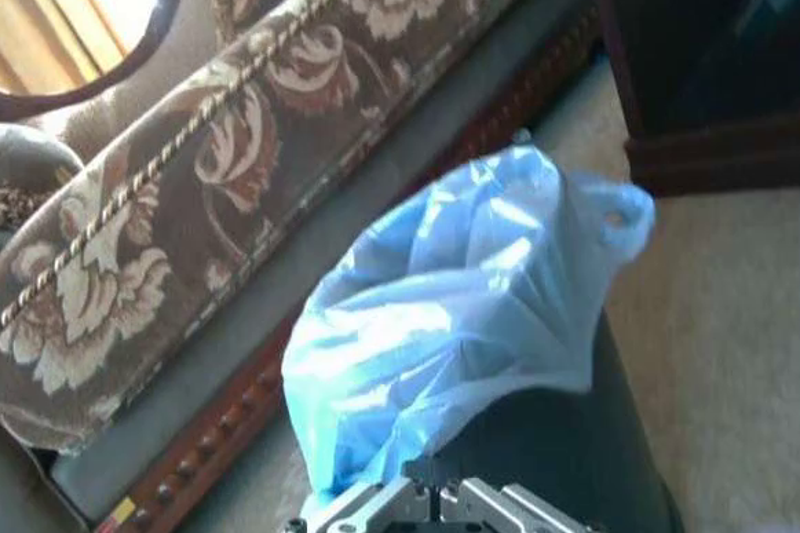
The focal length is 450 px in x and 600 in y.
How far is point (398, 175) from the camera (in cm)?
88.0
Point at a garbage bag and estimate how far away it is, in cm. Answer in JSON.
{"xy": [464, 300], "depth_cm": 23.9}
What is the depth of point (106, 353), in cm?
58.1
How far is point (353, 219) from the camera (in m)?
0.841
